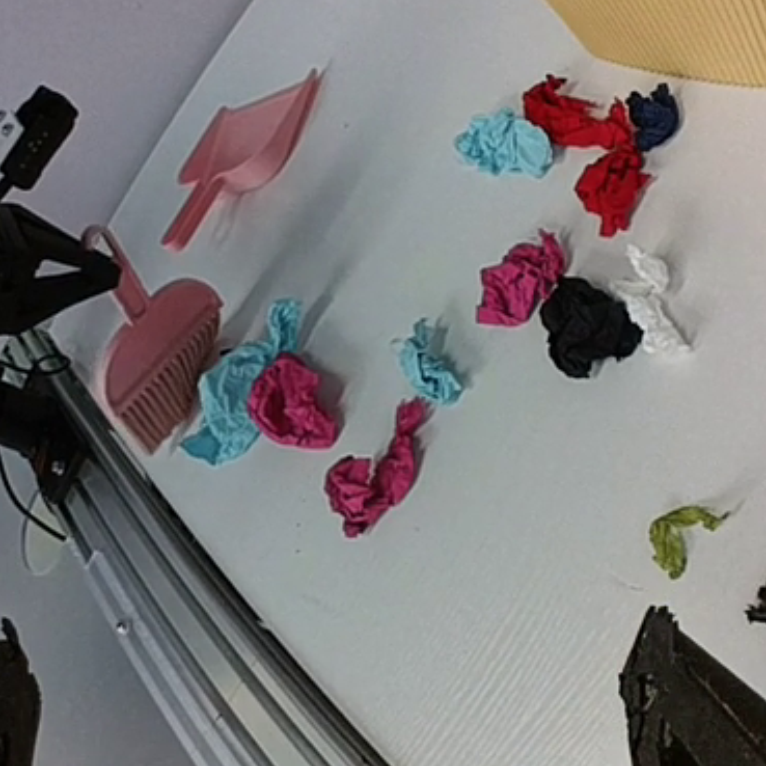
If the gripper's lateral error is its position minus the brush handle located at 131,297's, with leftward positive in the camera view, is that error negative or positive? negative
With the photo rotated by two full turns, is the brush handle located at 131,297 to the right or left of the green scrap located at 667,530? left
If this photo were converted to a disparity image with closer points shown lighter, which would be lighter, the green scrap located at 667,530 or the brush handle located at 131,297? the green scrap
